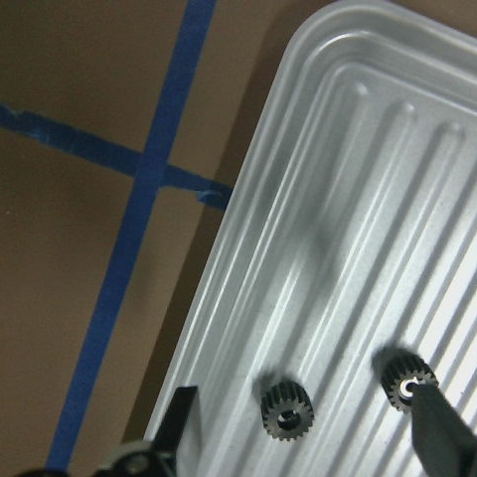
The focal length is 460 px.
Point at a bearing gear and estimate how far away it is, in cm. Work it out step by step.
Pixel: (286, 407)
Edge pixels: (278, 384), (294, 438)
Apparent size = √((294 − 278)² + (438 − 384)²) = 56 px
True size ≈ 2.3 cm
Distance from the camera = focal length × true size ÷ apparent size = 460 × 2.3 ÷ 56 = 18.9 cm
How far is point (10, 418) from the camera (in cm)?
20.3
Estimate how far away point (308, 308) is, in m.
0.19
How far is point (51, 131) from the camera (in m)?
0.18
